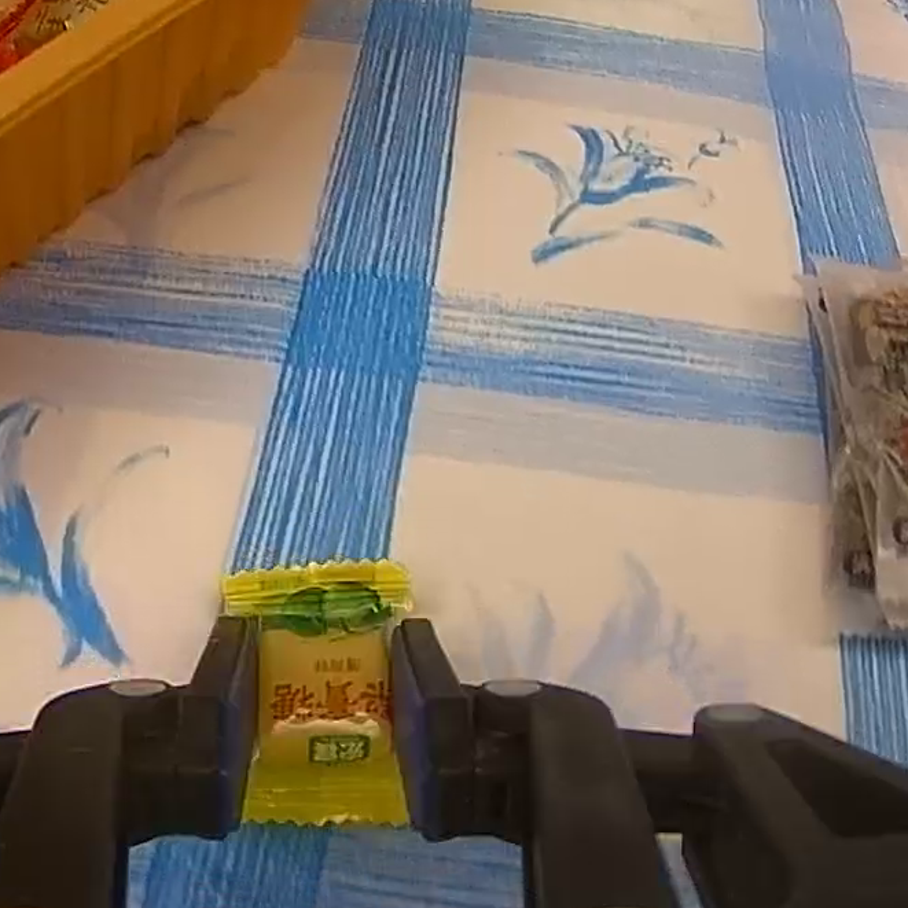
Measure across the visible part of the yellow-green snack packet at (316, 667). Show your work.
Real span ≈ 4.0 cm
Opposite edges: (316, 563), (316, 823)
Apparent span = 823 - 563 = 260 px
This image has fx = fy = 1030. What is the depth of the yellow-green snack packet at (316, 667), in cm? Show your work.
Distance from the camera = focal length * real span / apparent span = 1030 * 4.0 / 260 = 15.8 cm
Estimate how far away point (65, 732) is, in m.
0.09
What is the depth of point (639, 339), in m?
0.21
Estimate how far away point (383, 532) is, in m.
0.19
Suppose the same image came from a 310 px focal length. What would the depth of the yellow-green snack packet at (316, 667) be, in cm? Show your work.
Distance from the camera = focal length * real span / apparent span = 310 * 4.0 / 260 = 4.8 cm
